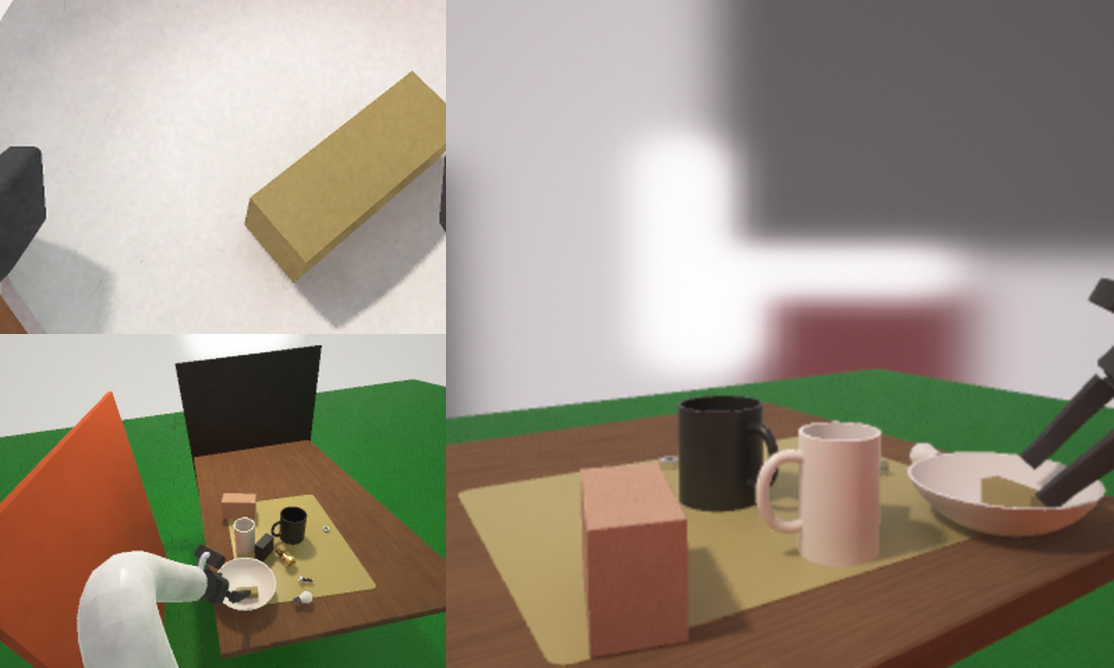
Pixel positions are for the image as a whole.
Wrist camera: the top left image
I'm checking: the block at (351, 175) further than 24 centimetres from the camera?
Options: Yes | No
No
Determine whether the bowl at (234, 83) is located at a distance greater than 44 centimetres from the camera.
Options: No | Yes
No
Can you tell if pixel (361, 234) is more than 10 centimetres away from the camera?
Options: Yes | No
Yes
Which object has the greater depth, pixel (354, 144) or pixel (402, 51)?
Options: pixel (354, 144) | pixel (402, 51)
pixel (402, 51)
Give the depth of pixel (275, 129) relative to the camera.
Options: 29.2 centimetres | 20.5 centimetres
20.5 centimetres
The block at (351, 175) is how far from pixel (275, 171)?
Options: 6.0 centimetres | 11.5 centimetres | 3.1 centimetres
3.1 centimetres
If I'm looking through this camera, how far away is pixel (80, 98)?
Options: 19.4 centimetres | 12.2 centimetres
19.4 centimetres
